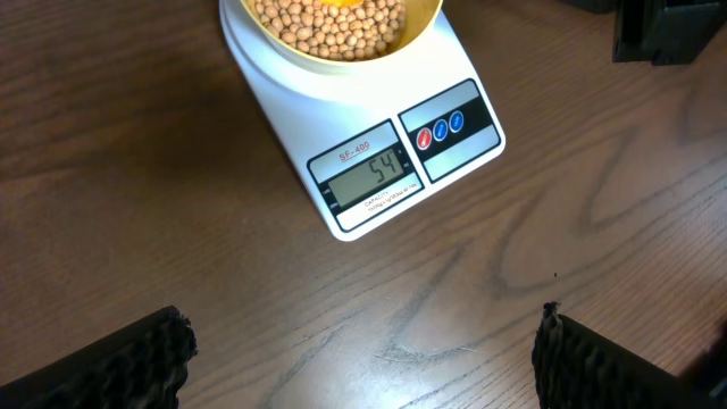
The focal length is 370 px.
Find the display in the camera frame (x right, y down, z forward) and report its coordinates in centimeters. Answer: (0.9, -2.4, 25.5)
